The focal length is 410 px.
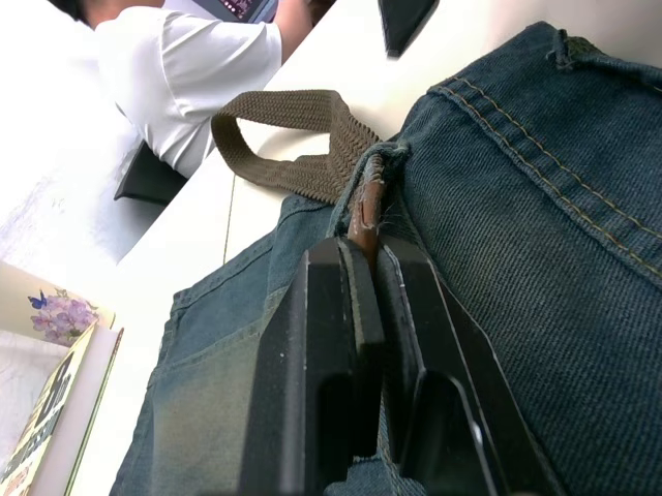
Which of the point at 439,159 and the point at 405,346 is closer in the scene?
the point at 405,346

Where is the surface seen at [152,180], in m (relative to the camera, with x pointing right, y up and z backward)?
(-0.365, 0.141, -0.826)

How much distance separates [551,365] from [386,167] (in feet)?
0.222

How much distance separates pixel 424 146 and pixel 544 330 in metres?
0.063

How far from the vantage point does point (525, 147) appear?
10.9 centimetres

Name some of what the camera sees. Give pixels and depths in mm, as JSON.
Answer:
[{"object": "shorts", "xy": [517, 238], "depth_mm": 99}, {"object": "belt", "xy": [310, 141], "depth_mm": 325}]

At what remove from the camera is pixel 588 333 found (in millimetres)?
83

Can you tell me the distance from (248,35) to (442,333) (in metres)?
0.837

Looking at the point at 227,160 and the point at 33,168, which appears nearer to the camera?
the point at 227,160

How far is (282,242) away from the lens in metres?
0.243

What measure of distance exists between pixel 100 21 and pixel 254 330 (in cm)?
90.8

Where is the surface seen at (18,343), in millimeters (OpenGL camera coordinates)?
(-438, -133, -558)

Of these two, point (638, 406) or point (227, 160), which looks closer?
point (638, 406)

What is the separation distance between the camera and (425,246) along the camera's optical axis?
11.0 centimetres

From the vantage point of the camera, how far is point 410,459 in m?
0.063

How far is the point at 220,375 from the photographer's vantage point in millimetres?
246

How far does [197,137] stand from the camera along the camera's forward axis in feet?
2.627

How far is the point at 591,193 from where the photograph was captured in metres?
0.096
